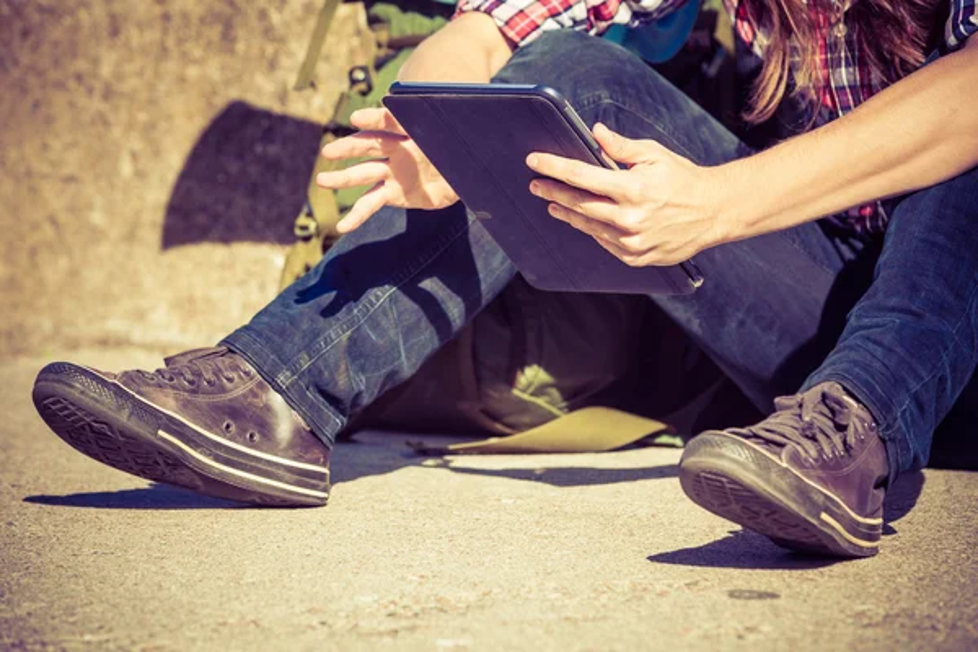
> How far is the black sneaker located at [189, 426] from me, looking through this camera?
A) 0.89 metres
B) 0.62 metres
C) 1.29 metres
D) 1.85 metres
C)
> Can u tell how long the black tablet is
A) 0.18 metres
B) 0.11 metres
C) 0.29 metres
C)
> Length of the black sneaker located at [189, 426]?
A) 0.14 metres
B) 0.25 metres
B)
